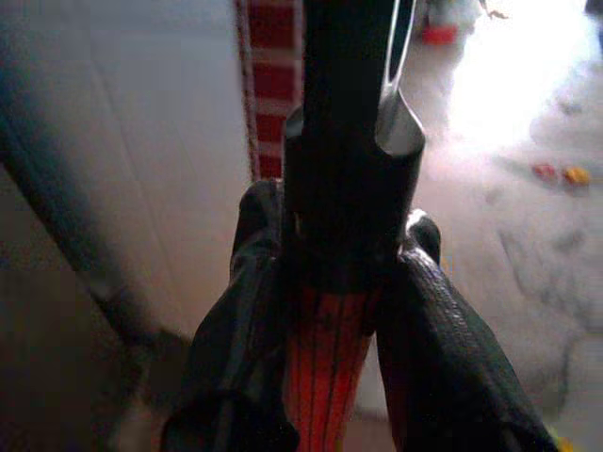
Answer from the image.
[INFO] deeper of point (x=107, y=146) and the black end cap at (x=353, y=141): point (x=107, y=146)
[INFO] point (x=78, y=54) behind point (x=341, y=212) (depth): 36.2 cm
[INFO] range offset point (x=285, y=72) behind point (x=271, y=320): 29.7 cm
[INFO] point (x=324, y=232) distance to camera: 6.8 cm
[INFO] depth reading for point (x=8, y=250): 46.7 cm
